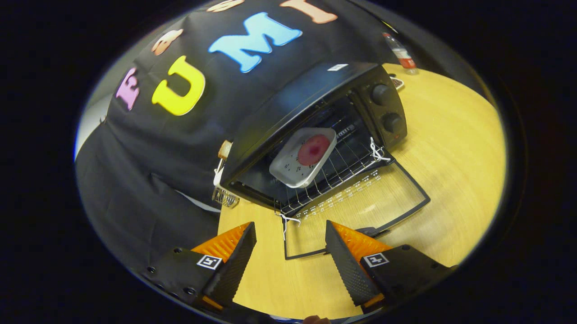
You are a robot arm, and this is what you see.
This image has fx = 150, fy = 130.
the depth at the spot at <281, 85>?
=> The camera is 55.7 centimeters from the spot at <281, 85>.
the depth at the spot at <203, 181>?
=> The camera is 78.6 centimeters from the spot at <203, 181>.
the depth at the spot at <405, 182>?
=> The camera is 20.2 centimeters from the spot at <405, 182>.
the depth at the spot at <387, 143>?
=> The camera is 23.2 centimeters from the spot at <387, 143>.
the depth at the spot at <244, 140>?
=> The camera is 27.3 centimeters from the spot at <244, 140>.
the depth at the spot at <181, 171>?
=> The camera is 71.6 centimeters from the spot at <181, 171>.
